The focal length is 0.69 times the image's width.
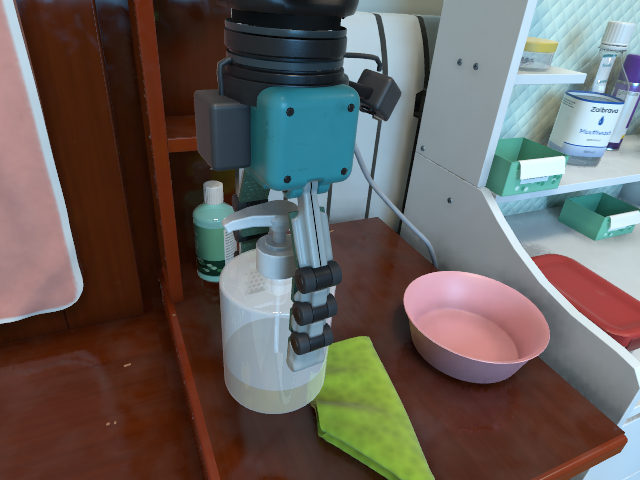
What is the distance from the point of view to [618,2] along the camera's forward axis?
0.756 m

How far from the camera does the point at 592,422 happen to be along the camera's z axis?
1.514ft

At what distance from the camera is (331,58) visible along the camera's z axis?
0.731 feet

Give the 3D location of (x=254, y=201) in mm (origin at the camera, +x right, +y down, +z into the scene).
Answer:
(-48, -28, 326)

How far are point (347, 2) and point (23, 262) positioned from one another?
1.590ft

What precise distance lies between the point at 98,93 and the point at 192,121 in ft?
0.338

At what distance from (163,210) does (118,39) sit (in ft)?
0.623

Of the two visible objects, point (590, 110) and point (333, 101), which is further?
point (590, 110)

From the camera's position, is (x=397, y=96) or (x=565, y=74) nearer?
(x=397, y=96)

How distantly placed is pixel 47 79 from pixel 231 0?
0.341 meters

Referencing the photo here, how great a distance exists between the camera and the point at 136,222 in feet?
1.946

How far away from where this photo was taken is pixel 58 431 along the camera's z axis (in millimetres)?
464

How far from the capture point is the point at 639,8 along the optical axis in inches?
30.83

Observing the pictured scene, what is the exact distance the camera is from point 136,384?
0.523 m

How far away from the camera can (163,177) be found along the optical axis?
49.0cm

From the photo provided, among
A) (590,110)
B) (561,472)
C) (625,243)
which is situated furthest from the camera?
(625,243)

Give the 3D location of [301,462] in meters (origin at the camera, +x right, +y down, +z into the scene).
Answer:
(-0.017, 0.200, 0.400)

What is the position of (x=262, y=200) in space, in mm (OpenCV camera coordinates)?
(-42, -29, 329)

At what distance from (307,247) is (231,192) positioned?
15.96 inches

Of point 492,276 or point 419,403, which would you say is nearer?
point 419,403

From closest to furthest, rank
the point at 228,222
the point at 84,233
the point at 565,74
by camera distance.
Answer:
the point at 228,222
the point at 84,233
the point at 565,74

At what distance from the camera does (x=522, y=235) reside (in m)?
0.842

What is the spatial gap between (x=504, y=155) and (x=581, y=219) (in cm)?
28.8
